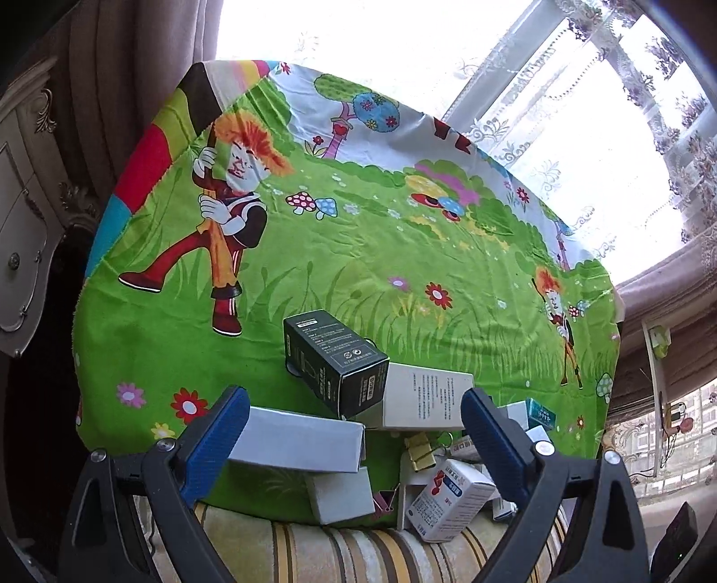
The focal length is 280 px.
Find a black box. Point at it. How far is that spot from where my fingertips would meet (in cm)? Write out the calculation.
Where the fingertips would meet: pixel (352, 382), depth: about 13.1 cm
Black box: pixel (342, 367), depth: about 16.1 cm
Forward = object depth - fingertip depth = 16.1 - 13.1 = 3.0 cm
Right of the fingertips: about -0.6 cm
Down from the fingertips: about -0.1 cm
Straight-line distance = sqrt(forward^2 + right^2 + down^2) = sqrt(3.0^2 + (-0.6)^2 + (-0.1)^2) = 3.1 cm
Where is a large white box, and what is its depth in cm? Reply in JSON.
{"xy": [421, 399], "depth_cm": 20.3}
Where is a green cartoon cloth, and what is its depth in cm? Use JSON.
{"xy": [274, 193], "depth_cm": 29.9}
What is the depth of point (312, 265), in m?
0.278
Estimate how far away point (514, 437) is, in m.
0.072
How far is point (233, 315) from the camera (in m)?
0.228
